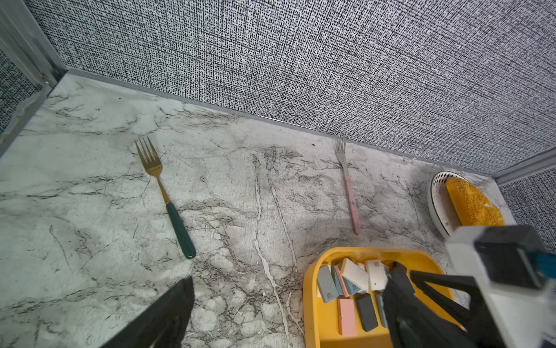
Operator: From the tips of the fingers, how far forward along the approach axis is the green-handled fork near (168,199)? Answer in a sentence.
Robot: Along the gripper's pointing direction, the green-handled fork near (168,199) lies ahead of the fingertips by 18.2 centimeters.
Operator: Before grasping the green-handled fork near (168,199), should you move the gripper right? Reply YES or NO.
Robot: NO
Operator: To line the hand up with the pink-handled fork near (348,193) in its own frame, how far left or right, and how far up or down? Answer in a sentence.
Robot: The alignment correction needed for the pink-handled fork near (348,193) in the gripper frame is 13.1 centimeters right and 11.8 centimeters down.
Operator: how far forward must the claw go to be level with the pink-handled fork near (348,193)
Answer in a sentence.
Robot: The forward distance from the fingertips along the tool axis to the pink-handled fork near (348,193) is 27.5 centimeters.
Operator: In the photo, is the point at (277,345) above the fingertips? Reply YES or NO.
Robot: NO.
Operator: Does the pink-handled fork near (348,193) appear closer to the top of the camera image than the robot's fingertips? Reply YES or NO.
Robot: YES.
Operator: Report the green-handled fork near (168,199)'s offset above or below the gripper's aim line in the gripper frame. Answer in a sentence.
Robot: In the end effector's frame, the vertical correction needed to align with the green-handled fork near (168,199) is 7.0 centimeters down.
